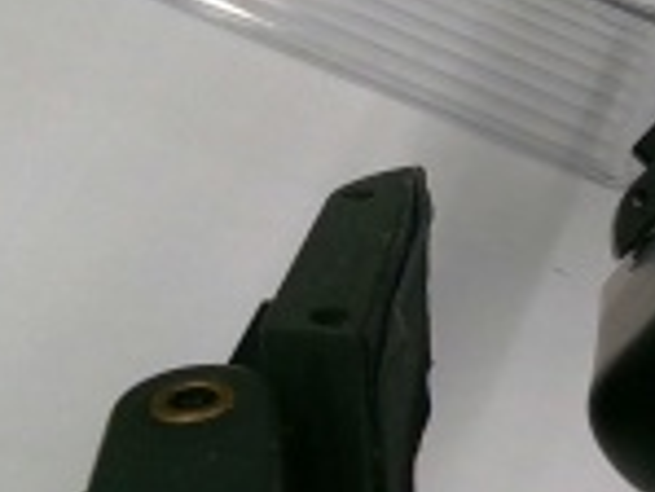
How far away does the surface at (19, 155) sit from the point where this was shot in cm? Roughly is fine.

That's 30cm.

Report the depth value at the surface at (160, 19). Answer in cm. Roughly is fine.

Depth: 34cm.

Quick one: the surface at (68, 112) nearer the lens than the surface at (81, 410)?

No

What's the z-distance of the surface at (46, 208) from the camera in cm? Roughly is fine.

It's roughly 29cm from the lens.

